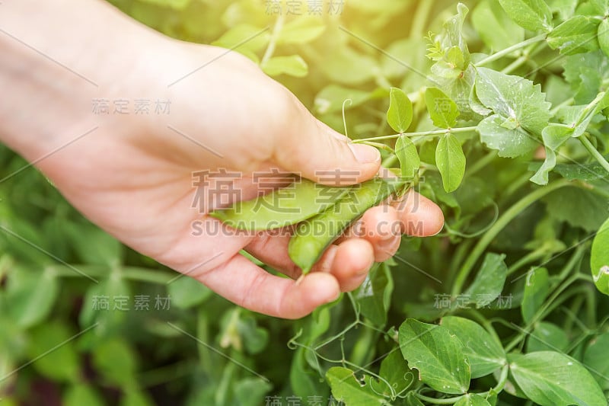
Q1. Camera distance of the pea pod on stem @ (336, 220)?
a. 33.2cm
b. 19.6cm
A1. a

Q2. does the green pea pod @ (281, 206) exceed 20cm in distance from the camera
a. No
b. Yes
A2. b

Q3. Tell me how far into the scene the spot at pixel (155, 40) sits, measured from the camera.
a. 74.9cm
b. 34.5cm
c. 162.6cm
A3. b

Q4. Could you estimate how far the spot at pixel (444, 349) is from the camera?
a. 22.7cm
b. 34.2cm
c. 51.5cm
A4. b

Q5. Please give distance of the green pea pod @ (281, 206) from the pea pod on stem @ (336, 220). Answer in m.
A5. 0.023m

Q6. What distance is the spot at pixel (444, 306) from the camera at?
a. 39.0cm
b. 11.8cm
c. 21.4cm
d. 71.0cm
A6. a

